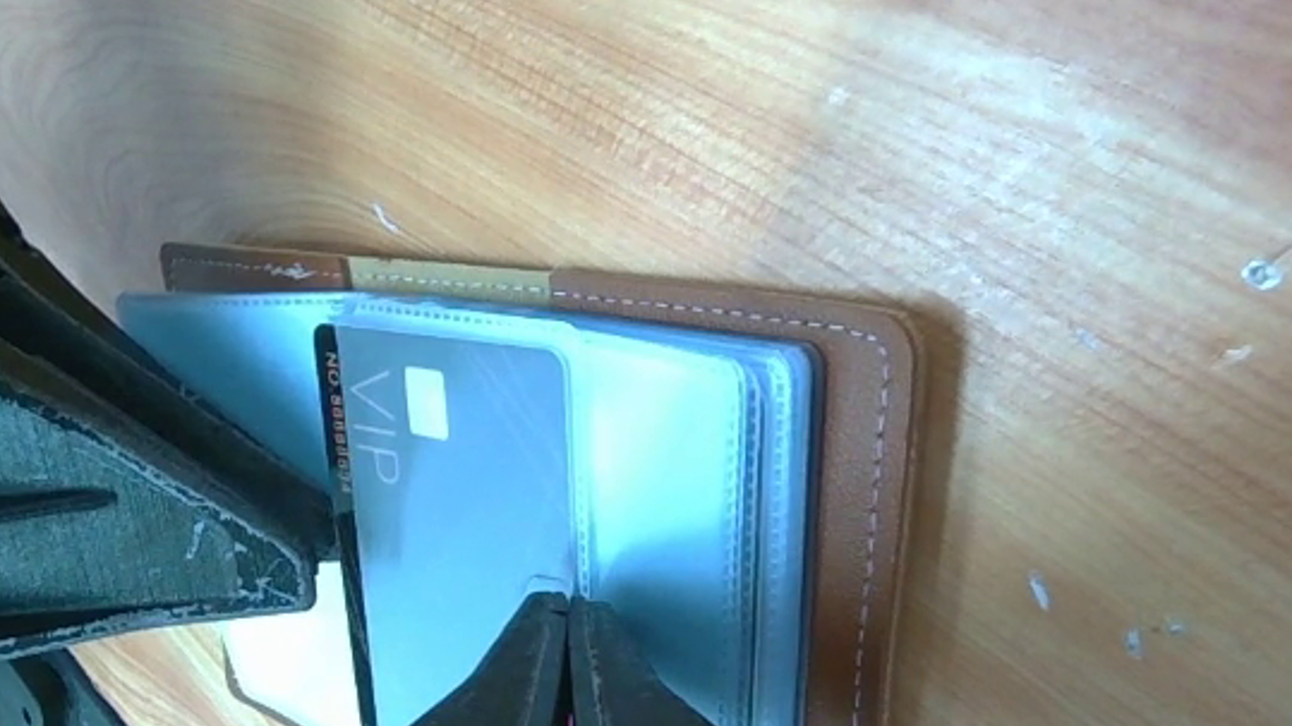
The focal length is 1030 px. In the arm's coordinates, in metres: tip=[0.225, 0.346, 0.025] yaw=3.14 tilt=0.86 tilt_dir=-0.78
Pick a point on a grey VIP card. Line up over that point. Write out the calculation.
Grey VIP card: pixel (449, 413)
Going straight down, the gripper lands at: (613, 587)
Offset right in the image: about -0.020 m
Offset up in the image: about 0.027 m
Image right, in the arm's axes = (cos(yaw), sin(yaw)) = (cos(3.14), sin(3.14)) = (-1.000, 0.002)
Image up, in the arm's axes = (-sin(yaw), cos(yaw)) = (-0.002, -1.000)
Move = offset right * image right + offset up * image up = -0.020 * (-1.000, 0.002) + 0.027 * (-0.002, -1.000) = (0.020, -0.027) m
New position = tip + move = (0.225, 0.346) + (0.020, -0.027) = (0.245, 0.319) m
Length of the move = sqrt(0.020^2 + (-0.027)^2) = 0.034 m
Already lined up (within 0.02 m)? 0.034 >= 0.02, so no
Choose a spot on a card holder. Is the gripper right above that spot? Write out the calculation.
Card holder: pixel (859, 336)
Going straight down, the gripper lands at: (613, 587)
Offset right in the image: about 0.041 m
Offset up in the image: about 0.043 m
Image right, in the arm's axes = (cos(yaw), sin(yaw)) = (cos(3.14), sin(3.14)) = (-1.000, 0.002)
Image up, in the arm's axes = (-sin(yaw), cos(yaw)) = (-0.002, -1.000)
Move = offset right * image right + offset up * image up = 0.041 * (-1.000, 0.002) + 0.043 * (-0.002, -1.000) = (-0.041, -0.043) m
New position = tip + move = (0.225, 0.346) + (-0.041, -0.043) = (0.184, 0.303) m
Length of the move = sqrt((-0.041)^2 + (-0.043)^2) = 0.059 m
Lined up (within 0.02 m)? 0.059 >= 0.02, so no
